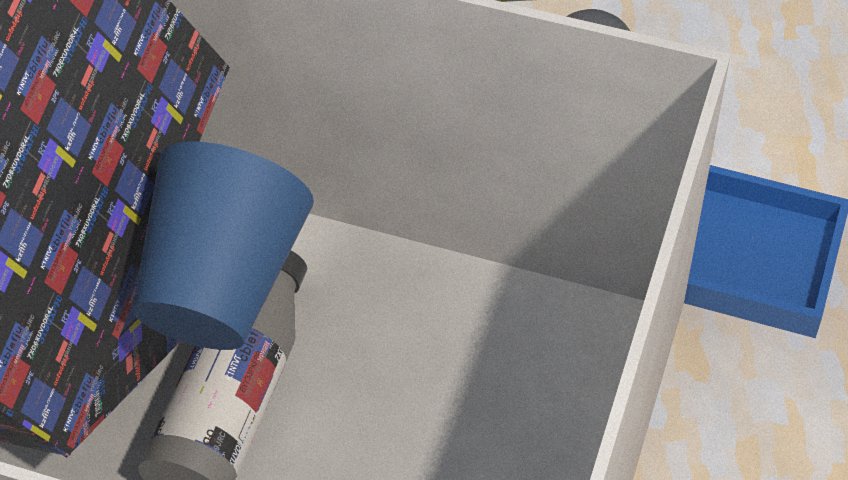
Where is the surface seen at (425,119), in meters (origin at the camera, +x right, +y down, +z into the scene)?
(0.001, -0.064, 0.908)

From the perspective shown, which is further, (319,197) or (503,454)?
(319,197)

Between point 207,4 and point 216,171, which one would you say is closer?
point 216,171

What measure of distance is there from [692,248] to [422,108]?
16.2 cm

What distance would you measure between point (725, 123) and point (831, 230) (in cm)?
9.9

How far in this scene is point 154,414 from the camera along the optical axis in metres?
0.95

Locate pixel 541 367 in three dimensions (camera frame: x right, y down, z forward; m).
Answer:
(0.065, 0.071, 0.958)

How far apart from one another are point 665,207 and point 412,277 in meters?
0.17

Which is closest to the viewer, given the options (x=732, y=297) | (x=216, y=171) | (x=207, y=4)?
(x=216, y=171)

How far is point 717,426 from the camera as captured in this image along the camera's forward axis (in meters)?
0.94

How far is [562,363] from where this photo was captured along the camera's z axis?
95.9 centimetres

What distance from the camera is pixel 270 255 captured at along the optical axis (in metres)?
0.79

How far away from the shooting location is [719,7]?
1109 millimetres

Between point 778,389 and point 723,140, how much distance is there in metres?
0.17

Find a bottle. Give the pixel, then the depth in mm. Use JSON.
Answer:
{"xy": [226, 394], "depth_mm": 898}

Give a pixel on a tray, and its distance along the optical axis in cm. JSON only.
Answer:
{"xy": [765, 251], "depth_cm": 99.8}

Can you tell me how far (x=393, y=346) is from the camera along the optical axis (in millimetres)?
967

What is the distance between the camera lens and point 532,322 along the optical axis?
97.4 centimetres

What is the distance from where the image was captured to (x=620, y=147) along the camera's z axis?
0.87 meters
